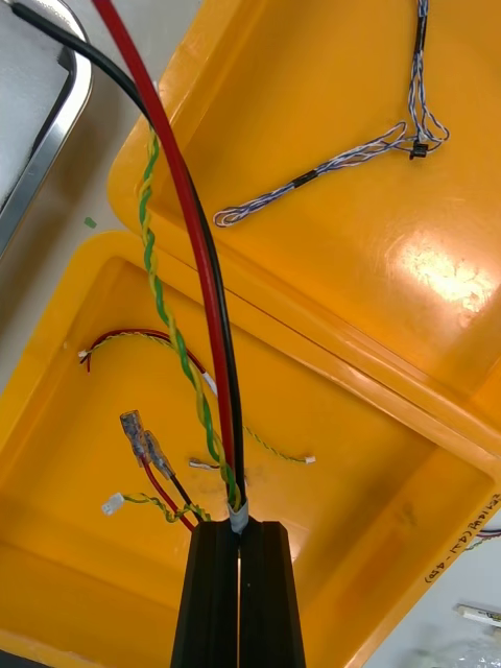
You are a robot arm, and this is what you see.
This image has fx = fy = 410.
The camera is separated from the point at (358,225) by 29.9 cm.
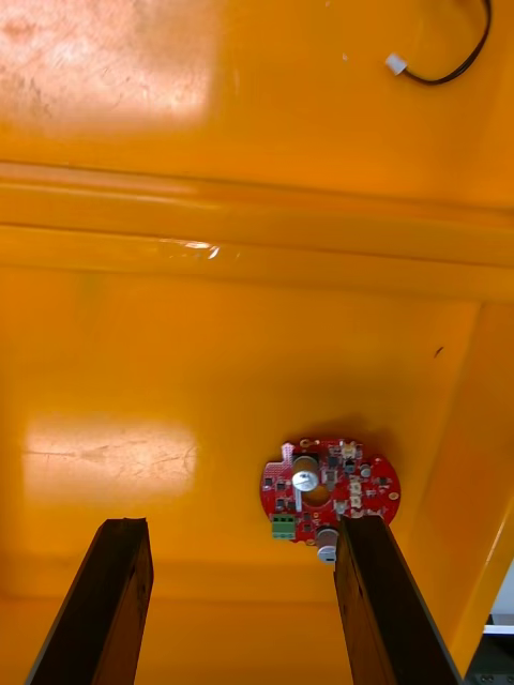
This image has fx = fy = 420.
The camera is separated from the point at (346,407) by 26.4 cm.
